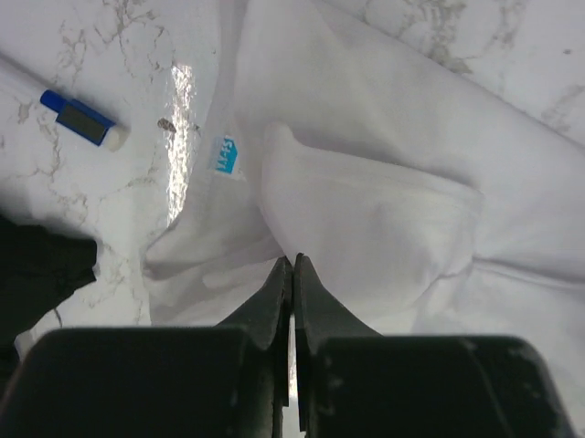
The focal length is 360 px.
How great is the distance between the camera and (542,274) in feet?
0.92

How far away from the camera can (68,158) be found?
198 millimetres

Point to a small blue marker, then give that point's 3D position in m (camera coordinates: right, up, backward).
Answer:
[80, 118], at (-0.110, 0.052, -0.179)

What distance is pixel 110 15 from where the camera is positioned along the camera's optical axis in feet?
0.56

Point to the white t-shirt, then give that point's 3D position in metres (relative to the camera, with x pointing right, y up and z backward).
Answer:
(366, 210), at (0.042, 0.006, -0.220)

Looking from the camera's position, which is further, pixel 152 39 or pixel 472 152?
pixel 472 152

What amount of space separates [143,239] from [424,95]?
0.625 ft

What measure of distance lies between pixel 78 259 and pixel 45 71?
103 millimetres

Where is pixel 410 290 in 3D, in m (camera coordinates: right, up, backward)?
(0.076, -0.047, -0.240)

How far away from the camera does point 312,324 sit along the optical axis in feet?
0.26

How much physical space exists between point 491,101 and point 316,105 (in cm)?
10.7

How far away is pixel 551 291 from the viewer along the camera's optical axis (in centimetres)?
28.7

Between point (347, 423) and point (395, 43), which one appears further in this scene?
point (395, 43)

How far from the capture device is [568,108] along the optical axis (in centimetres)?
22.1

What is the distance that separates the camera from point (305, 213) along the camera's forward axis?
0.22 metres

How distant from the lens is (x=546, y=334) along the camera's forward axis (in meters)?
0.31

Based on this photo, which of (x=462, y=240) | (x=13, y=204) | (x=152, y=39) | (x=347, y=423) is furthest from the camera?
(x=462, y=240)

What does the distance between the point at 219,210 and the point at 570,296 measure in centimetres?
29.1

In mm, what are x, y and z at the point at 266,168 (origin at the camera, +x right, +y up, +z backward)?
(-18, 30, -204)
